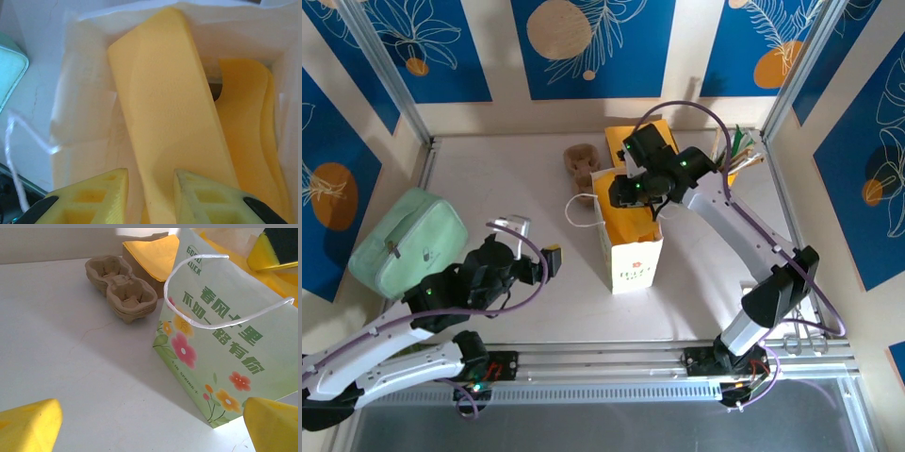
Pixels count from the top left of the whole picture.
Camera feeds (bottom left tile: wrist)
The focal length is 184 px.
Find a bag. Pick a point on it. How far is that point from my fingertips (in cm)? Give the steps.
Where the fingertips would meet: at (152, 408), depth: about 9.4 cm
Bag: at (223, 349), depth: about 23.4 cm
Ahead = object depth - fingertip depth = 23.4 - 9.4 = 14.0 cm
Right of the fingertips: about 9.4 cm
Down from the fingertips: about -2.2 cm
Distance = sqrt(ahead^2 + right^2 + down^2) = sqrt(14.0^2 + 9.4^2 + (-2.2)^2) = 17.0 cm
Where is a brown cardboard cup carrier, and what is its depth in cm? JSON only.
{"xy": [123, 289], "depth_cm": 44.0}
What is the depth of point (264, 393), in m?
0.209
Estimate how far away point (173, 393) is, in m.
0.366
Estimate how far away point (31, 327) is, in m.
0.401
